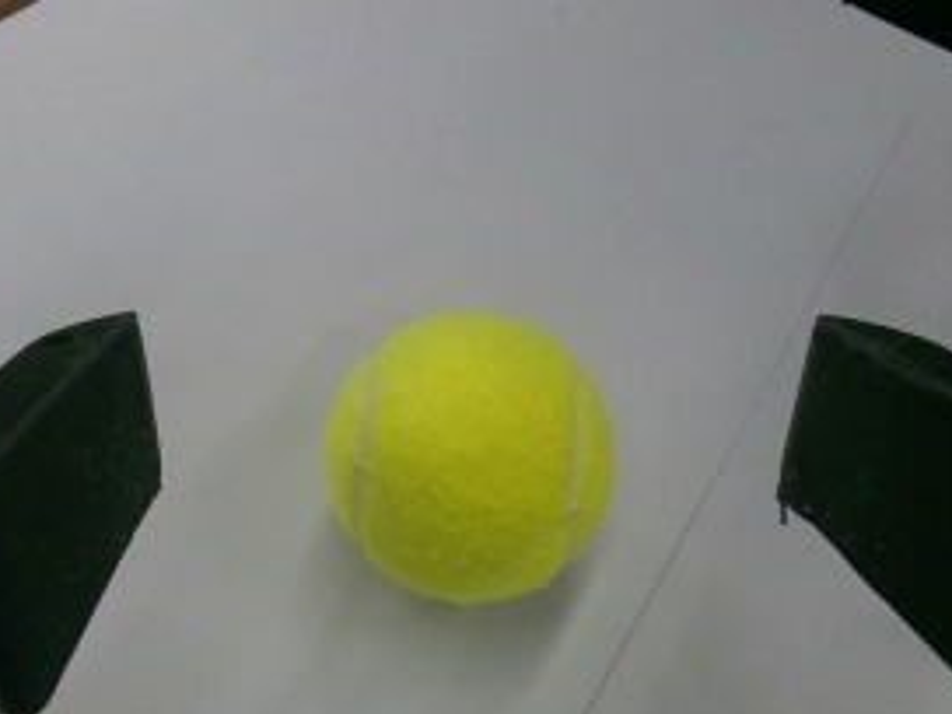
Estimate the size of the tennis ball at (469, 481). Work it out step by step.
Physical span ≈ 6.2 cm
Endpoints: (469, 313), (469, 603)
Span in the image = 603 − 313 = 290 px
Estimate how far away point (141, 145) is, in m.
0.259
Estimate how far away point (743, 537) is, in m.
0.216
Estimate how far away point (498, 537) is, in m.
0.149
